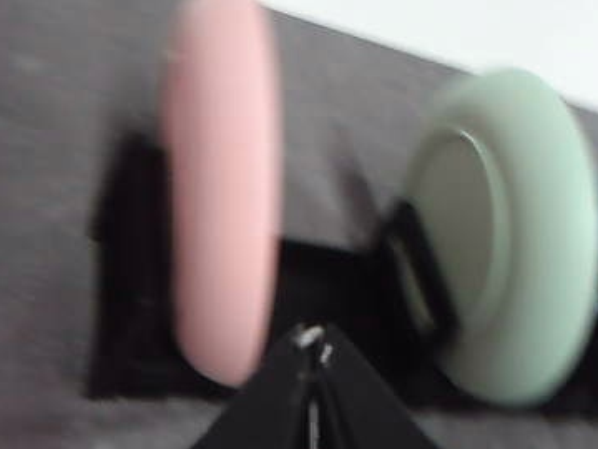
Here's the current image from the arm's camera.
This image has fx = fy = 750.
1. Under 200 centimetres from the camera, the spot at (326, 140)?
yes
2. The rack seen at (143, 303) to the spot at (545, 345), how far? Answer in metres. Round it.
approximately 0.19 metres
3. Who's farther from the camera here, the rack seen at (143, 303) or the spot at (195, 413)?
the spot at (195, 413)
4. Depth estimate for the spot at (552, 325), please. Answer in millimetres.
approximately 367 millimetres
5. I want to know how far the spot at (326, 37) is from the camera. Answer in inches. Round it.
approximately 31 inches
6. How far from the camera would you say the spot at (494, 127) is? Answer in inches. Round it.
approximately 16 inches
